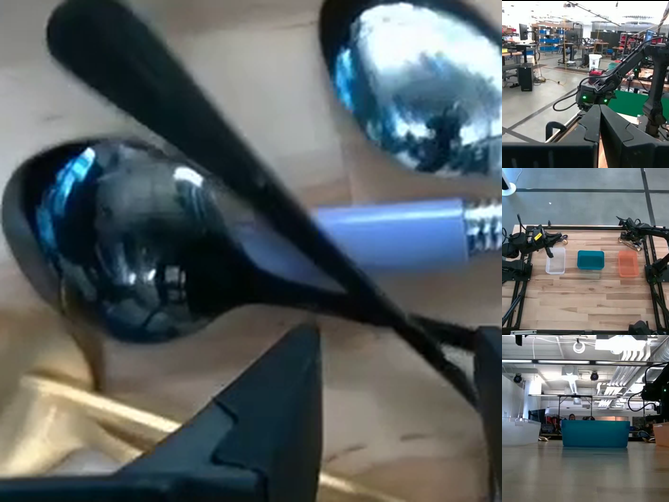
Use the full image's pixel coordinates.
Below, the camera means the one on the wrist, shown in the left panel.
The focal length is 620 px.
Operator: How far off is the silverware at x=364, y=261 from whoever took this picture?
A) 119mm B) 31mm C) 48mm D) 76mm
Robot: A
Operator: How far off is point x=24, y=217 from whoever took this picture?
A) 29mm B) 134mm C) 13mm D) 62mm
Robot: B
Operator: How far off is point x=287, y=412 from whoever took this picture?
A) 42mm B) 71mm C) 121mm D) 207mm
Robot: B
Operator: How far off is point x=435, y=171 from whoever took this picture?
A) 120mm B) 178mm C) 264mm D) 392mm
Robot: A
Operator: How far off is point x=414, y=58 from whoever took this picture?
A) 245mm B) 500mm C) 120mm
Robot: C
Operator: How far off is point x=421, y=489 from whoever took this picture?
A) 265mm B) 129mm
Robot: B
